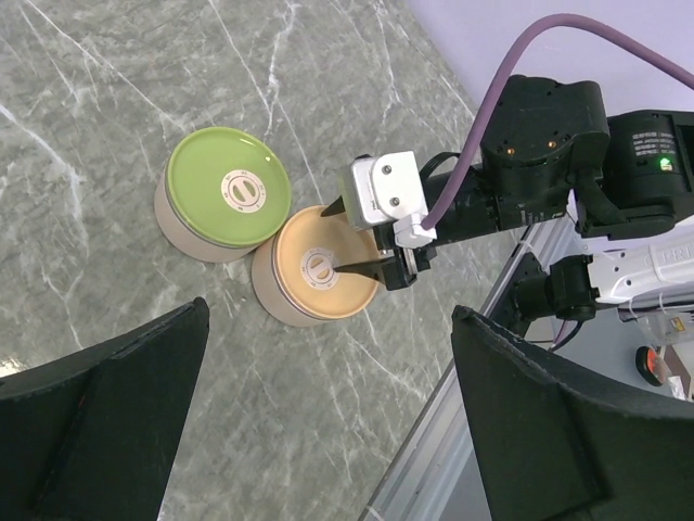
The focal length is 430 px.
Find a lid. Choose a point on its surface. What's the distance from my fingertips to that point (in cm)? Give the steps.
Where the fingertips would meet: at (328, 313), depth ~ 14.9 cm
Lid: at (228, 183), depth ~ 38.9 cm
Ahead = object depth - fingertip depth = 38.9 - 14.9 = 24.0 cm
Right of the fingertips ~ -10.2 cm
Down from the fingertips ~ -9.0 cm
Distance = sqrt(ahead**2 + right**2 + down**2) = sqrt(24.0**2 + (-10.2)**2 + (-9.0)**2) = 27.6 cm
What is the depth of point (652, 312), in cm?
86.0
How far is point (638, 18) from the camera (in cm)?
62.2
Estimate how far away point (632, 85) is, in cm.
67.4
